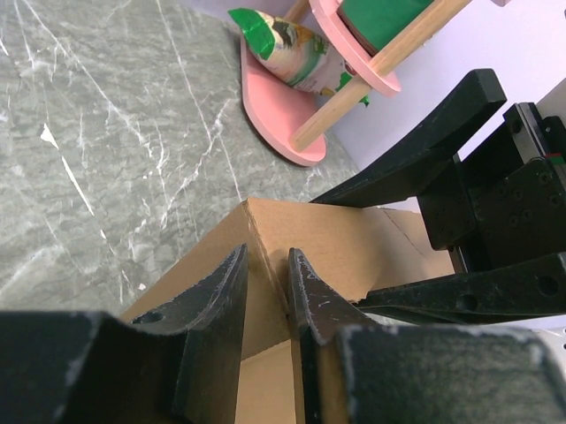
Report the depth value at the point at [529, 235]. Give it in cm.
14.7 cm
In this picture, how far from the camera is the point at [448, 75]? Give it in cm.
67.1 cm
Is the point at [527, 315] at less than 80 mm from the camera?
no
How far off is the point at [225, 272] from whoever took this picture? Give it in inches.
4.4 in
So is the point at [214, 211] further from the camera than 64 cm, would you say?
no
